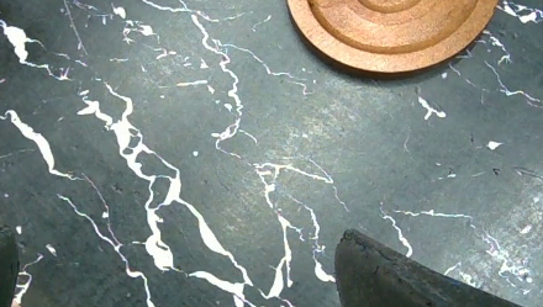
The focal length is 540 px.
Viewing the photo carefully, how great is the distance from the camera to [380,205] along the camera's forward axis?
0.282m

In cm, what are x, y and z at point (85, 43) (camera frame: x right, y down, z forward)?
(-11.2, -6.7, 31.2)

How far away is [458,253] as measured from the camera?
27.5cm

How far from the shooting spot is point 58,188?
29.2 centimetres

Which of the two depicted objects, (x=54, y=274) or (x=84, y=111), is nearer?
(x=54, y=274)

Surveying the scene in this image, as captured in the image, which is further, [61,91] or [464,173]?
[61,91]

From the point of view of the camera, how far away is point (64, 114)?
0.302 m

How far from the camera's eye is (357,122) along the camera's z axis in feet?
0.959

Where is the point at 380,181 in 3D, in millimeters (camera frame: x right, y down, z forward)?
(54, 15, 285)

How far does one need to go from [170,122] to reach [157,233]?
63 millimetres

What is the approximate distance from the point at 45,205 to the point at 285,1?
0.180 meters

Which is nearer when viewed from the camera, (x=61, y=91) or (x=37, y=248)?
(x=37, y=248)

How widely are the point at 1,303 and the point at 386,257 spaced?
94 millimetres

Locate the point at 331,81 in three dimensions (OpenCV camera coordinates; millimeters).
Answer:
(31, -38, 298)

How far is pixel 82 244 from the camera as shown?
28.4cm

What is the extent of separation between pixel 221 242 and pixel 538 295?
0.498ft

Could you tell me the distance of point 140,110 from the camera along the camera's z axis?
0.300 meters

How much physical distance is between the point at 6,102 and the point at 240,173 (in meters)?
0.151

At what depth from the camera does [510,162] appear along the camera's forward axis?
0.931 feet

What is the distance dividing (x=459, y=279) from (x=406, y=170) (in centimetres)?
5.8

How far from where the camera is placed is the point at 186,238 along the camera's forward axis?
0.282m
